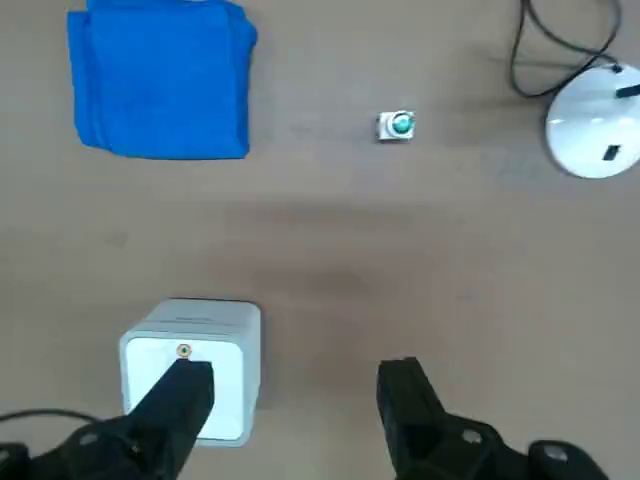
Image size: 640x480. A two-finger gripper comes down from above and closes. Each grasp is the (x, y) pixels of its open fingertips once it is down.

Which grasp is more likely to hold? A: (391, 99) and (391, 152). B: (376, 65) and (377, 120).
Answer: A

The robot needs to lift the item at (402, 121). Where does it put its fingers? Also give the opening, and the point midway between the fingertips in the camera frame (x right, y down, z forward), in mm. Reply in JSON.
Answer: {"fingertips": [[373, 125], [417, 126]], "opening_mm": 52, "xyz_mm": [84, -138, 451]}

